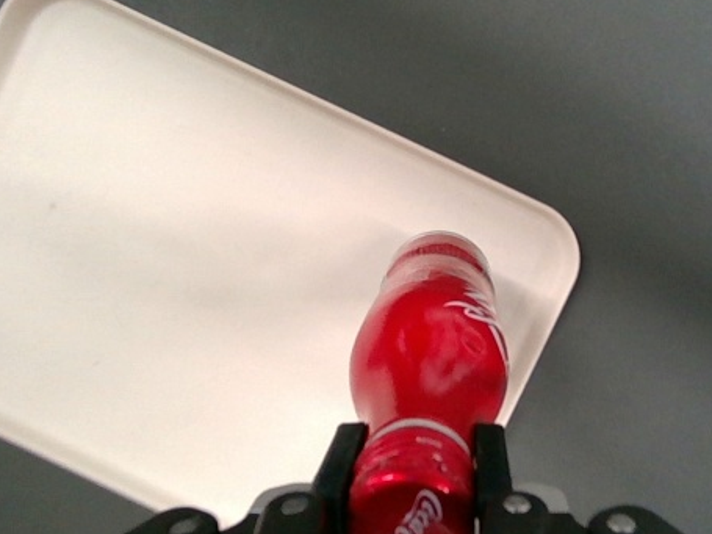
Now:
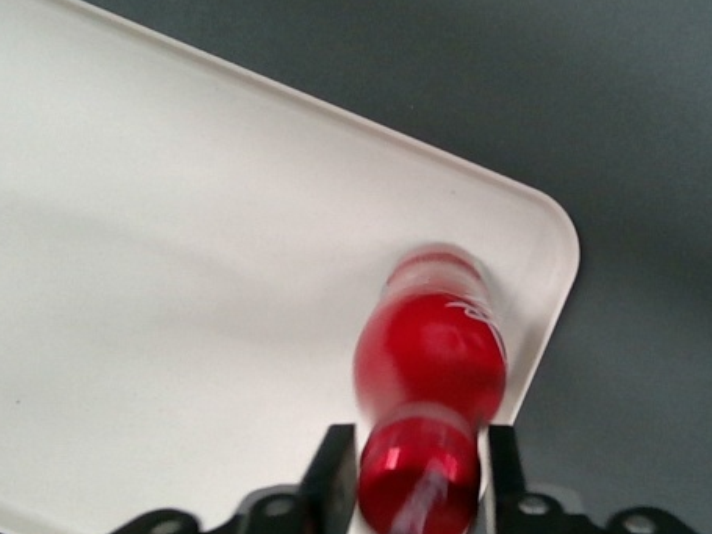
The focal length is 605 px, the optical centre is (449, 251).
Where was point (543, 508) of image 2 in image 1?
on the gripper
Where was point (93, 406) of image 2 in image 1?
[158, 369]
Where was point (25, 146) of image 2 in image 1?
[117, 147]
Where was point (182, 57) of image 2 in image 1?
[252, 78]
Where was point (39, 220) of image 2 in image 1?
[124, 209]
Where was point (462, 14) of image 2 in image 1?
[489, 54]
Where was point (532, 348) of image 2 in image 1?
[535, 340]
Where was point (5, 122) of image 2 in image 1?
[102, 126]
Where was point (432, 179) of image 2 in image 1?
[457, 191]
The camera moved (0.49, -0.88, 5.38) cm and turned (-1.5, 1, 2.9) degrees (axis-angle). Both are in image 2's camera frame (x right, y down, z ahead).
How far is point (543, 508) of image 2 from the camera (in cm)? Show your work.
In image 1: it moves with the camera, so can't triangulate
Depth ~ 10.7 cm
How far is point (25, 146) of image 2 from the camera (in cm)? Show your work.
In image 1: (117, 147)
Lens distortion: small
Corrected for the turn = (117, 147) rotated by (1.5, -1, -2.9) degrees = (96, 147)
Disparity in x = 96 - 25 = 71 px
Pixels from centre = 96 - 449 = -353 px
Depth = (focal length * move right - pixels from centre * move ahead) / disparity = (605 * 0.49 - (-353) * 5.38) / 71 = (296.45 - (-1899.14)) / 71 = 2195.59 / 71 = 30.9 cm
